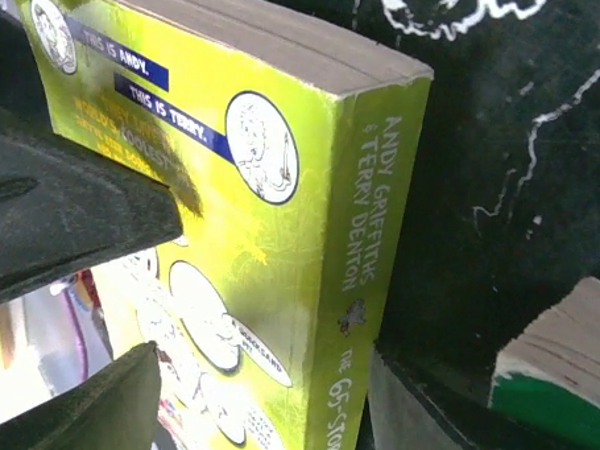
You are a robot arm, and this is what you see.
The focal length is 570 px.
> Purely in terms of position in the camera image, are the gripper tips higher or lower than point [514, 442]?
higher
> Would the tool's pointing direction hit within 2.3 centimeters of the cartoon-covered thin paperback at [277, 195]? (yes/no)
no
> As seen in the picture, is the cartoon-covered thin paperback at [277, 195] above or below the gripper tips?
above
